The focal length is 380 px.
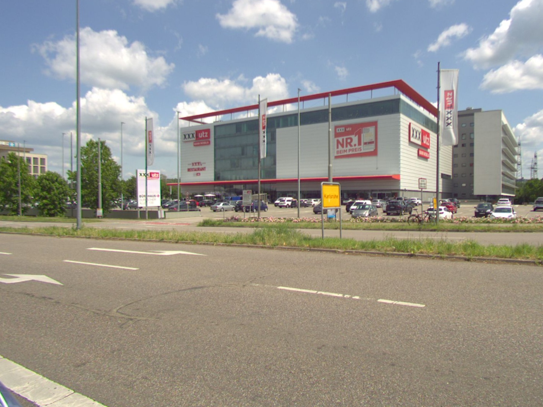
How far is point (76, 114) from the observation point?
60.3 ft

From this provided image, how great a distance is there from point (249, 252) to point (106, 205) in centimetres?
4690

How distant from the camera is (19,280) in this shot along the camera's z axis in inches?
300

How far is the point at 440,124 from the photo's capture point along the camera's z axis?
2521cm

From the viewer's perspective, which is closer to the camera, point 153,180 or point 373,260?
point 373,260

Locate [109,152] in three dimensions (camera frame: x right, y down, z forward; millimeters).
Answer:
(-21472, -6596, 52918)

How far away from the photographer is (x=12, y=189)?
66.4 metres

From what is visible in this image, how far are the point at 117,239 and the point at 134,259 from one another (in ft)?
18.0

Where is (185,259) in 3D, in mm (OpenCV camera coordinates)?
(-2033, 1311, 9393)

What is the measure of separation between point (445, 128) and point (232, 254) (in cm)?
2069

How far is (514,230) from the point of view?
18.4 meters

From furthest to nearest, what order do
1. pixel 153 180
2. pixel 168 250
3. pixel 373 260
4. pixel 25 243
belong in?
pixel 153 180
pixel 25 243
pixel 168 250
pixel 373 260

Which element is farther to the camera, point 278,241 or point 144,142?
point 144,142

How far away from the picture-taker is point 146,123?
4395 cm

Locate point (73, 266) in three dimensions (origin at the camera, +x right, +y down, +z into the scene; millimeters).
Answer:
(-4499, 1390, 9149)

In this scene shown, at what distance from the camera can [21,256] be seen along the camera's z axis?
37.0 feet

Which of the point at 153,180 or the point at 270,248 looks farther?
the point at 153,180

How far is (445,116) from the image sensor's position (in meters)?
25.1

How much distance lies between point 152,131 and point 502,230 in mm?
36190

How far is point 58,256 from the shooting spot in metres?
11.0

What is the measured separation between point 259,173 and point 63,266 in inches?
1032

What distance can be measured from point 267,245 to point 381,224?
47.5ft

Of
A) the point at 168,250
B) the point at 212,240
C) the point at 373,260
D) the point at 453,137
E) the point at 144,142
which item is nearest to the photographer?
the point at 373,260
